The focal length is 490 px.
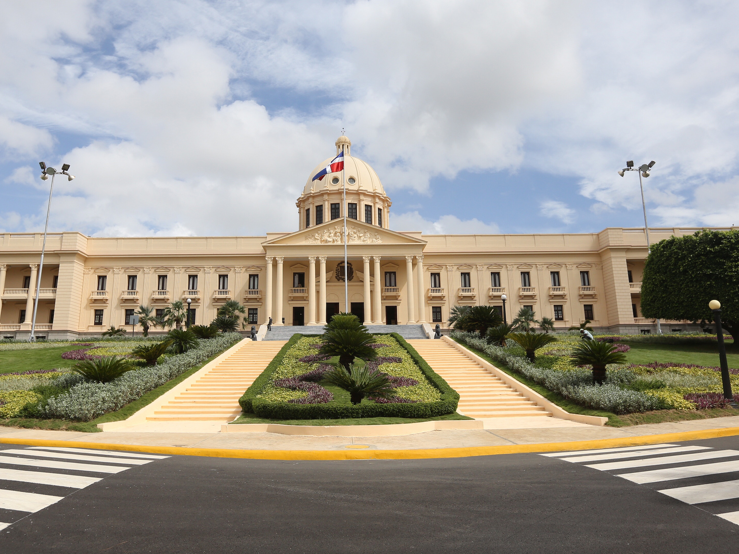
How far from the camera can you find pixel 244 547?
4627 mm

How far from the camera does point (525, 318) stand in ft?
106

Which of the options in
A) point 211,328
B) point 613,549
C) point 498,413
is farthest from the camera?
point 211,328

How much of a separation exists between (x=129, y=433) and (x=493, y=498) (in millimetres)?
10541

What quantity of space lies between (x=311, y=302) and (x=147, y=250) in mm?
18520

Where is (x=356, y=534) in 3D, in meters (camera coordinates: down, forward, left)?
(2.65, 5.05, 0.14)

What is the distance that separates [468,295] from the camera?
1918 inches

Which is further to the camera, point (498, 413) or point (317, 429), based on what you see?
point (498, 413)

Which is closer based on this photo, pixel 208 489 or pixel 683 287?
pixel 208 489

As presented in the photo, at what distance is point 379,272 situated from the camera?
44310 mm

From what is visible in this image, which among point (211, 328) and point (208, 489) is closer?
point (208, 489)

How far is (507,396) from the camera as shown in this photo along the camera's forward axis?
60.7ft

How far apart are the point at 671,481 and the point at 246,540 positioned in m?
5.96

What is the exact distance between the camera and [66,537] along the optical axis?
4.72m

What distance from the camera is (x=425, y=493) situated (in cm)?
672

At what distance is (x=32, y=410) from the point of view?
46.0ft

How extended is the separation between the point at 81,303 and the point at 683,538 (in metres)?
51.9

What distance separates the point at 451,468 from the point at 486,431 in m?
5.47

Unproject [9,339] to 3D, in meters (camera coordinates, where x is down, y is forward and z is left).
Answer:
(5.55, 42.22, 32.06)

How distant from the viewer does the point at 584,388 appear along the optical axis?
16.4 meters

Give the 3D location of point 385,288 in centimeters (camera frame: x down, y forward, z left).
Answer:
(115, 4788, -150)

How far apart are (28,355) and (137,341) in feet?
21.9

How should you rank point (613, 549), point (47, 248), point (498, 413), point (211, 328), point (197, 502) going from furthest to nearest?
point (47, 248)
point (211, 328)
point (498, 413)
point (197, 502)
point (613, 549)
